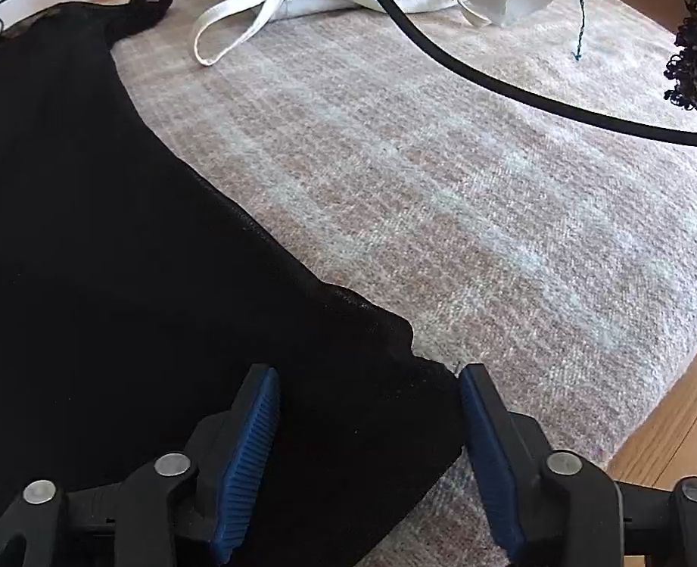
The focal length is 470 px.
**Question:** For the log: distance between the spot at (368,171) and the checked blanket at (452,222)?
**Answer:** 1.6 inches

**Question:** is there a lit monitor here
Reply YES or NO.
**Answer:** NO

